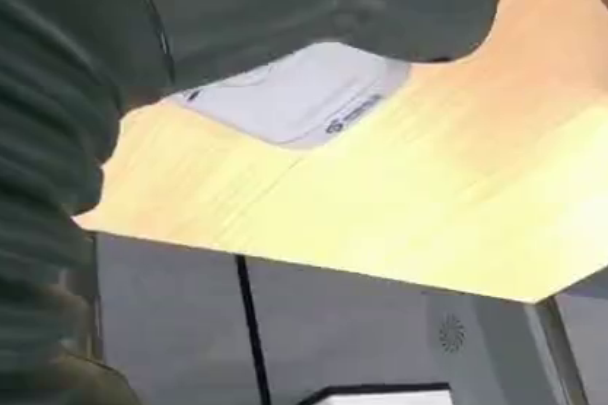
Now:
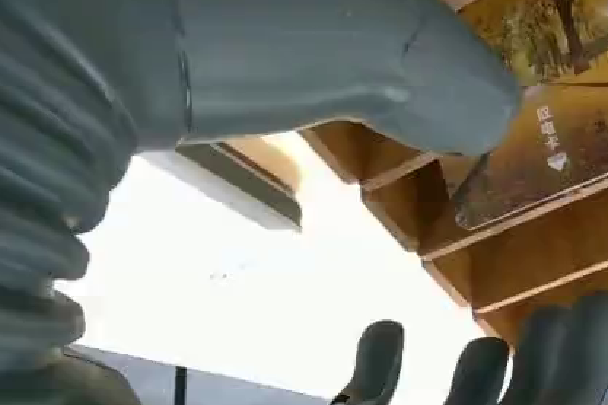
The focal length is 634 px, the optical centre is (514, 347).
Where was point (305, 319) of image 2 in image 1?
[403, 186]
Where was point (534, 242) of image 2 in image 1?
out of view
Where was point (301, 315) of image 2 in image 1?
[400, 180]
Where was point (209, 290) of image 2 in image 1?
[318, 157]
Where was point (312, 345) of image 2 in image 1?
[408, 219]
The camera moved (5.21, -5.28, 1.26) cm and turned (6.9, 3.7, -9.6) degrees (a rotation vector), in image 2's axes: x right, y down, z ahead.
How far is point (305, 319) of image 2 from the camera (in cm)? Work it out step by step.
Match in image 1: (403, 186)
Lens distortion: small
Corrected for the turn = (403, 186) rotated by (-6.9, -3.7, 9.6) degrees = (386, 244)
Shift in x = 386 − 305 = 81 px
Pixels from centre = 386 − 514 = -128 px
Depth = (focal length × move right − pixels from centre × move ahead) ÷ shift = (634 × 5.21 − (-128) × 1.26) ÷ 81 = (3303.14 − (-161.28)) ÷ 81 = 3464.42 ÷ 81 = 42.8 cm
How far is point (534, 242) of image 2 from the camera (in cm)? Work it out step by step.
Match in image 1: out of view, so can't triangulate
Depth ≈ 18.6 cm
